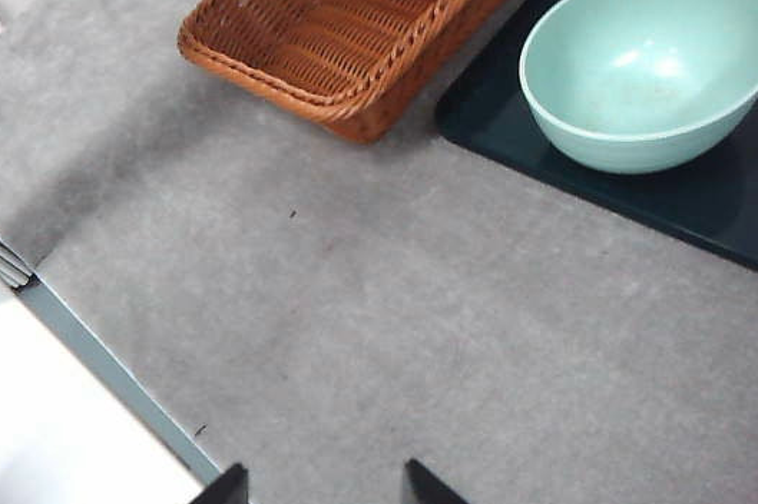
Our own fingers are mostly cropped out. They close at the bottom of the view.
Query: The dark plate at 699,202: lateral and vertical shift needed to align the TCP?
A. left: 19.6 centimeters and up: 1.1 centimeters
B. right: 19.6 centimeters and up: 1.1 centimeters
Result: B. right: 19.6 centimeters and up: 1.1 centimeters
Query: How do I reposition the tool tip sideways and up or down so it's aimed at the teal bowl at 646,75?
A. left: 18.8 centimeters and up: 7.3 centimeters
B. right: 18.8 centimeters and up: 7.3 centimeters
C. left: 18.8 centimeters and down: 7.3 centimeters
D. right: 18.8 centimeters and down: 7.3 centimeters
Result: B. right: 18.8 centimeters and up: 7.3 centimeters
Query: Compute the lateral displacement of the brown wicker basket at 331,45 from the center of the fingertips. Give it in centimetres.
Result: Right: 0.7 centimeters
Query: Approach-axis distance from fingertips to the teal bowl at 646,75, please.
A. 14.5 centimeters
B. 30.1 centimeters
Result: B. 30.1 centimeters
